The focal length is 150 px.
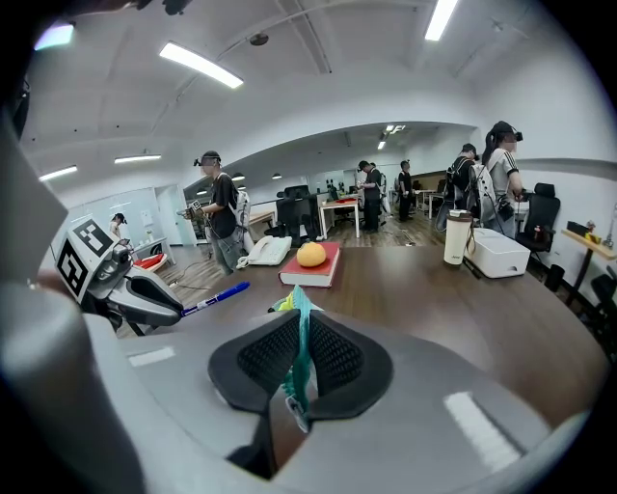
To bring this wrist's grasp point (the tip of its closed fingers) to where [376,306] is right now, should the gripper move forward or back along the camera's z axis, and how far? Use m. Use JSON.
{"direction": "forward", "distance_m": 0.215}

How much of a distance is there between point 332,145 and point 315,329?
6.190 metres

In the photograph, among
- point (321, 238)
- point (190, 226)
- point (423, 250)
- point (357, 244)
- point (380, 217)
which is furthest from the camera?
point (190, 226)

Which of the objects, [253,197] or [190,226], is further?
[253,197]

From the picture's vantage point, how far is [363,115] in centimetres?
206.3

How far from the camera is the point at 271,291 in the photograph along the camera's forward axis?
0.454m

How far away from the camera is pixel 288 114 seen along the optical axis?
7.863 ft

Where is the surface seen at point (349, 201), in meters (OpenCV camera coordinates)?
(0.969, -0.934, 3.217)

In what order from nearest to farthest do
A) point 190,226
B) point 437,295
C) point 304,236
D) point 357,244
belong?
point 437,295, point 304,236, point 357,244, point 190,226

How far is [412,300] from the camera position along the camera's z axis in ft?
1.009

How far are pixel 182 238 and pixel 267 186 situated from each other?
3.898m

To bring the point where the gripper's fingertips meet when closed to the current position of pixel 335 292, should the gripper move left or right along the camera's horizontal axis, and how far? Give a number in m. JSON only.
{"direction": "right", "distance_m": 0.090}

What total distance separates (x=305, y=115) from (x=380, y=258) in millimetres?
3142

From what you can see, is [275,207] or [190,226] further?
[190,226]

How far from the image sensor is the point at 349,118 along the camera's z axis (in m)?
2.157

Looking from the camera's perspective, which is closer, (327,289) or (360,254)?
(327,289)

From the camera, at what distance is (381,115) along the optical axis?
1.967 meters

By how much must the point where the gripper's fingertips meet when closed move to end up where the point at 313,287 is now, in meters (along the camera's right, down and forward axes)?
(0.027, 0.092, 0.342)

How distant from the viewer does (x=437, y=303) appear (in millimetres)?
271

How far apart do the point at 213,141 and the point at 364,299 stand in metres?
4.698

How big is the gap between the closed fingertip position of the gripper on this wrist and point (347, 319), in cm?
3.9

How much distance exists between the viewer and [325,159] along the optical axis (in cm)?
519.1

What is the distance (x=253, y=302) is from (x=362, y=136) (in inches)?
248.67

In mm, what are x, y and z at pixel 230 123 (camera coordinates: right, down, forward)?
(-1865, -2863, 2710)

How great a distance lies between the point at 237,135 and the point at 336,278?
3.990 meters

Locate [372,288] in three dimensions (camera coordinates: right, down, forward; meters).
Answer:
(0.190, 0.136, 0.392)

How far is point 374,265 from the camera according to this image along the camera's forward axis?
0.506 meters
